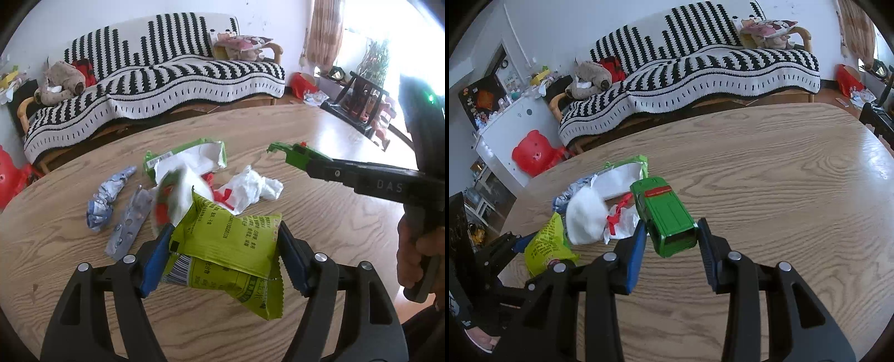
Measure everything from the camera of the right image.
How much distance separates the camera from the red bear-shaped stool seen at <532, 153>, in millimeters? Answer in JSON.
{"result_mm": 992}
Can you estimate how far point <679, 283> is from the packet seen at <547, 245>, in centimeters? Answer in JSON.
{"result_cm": 14.0}
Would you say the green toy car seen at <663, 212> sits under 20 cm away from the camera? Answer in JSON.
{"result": true}
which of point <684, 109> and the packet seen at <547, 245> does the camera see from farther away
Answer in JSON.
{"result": "point <684, 109>"}
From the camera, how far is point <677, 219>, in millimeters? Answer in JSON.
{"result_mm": 113}
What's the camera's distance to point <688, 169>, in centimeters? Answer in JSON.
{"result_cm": 26.6}
